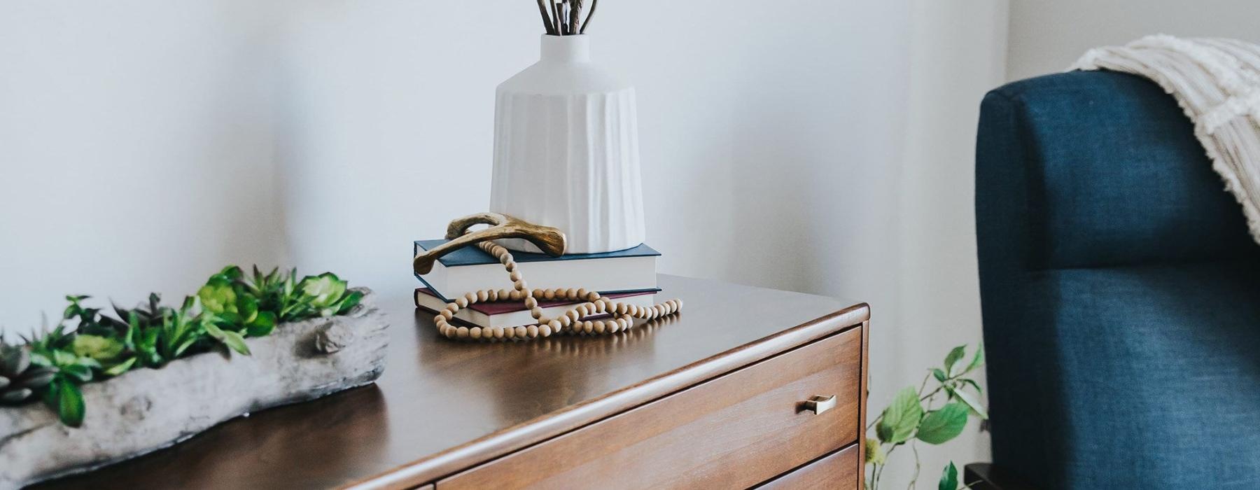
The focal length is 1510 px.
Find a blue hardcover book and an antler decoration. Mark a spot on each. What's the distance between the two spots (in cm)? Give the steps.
Blue hardcover book: pixel (540, 269), depth ≈ 145.9 cm
Antler decoration: pixel (493, 232), depth ≈ 146.5 cm
Gap in the image plane ≈ 5.8 cm
Depth gap = 146.5 - 145.9 = 0.6 cm
Total distance = √(gap in the image plane² + depth gap²) = √(5.8² + 0.6²) = 5.8 cm
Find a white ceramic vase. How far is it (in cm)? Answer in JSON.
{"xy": [568, 151], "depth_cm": 148.4}
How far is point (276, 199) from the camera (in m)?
1.505
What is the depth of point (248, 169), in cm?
148.3
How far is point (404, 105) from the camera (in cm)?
160.8
